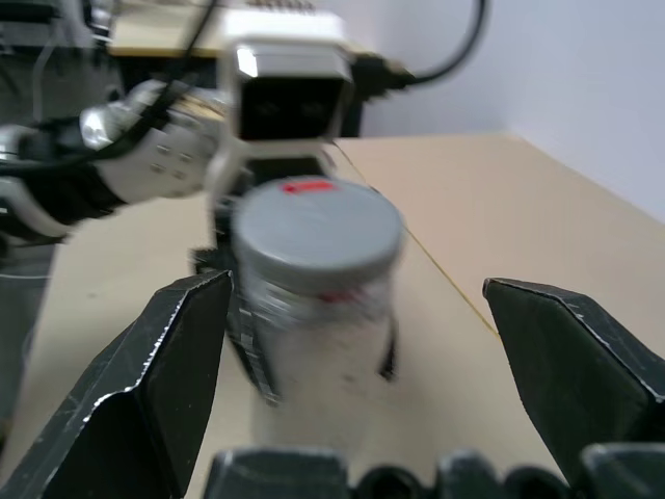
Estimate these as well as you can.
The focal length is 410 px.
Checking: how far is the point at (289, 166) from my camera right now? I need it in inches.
Maybe 7.3 in.
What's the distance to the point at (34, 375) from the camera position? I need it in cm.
Maybe 30.8 cm.
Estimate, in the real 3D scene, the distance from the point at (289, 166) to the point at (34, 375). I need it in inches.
My estimate is 10.8 in.
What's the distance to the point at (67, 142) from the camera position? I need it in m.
Somewhere near 0.233 m.
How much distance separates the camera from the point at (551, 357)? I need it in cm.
I'd estimate 7.7 cm.
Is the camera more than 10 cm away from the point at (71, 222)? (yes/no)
Yes
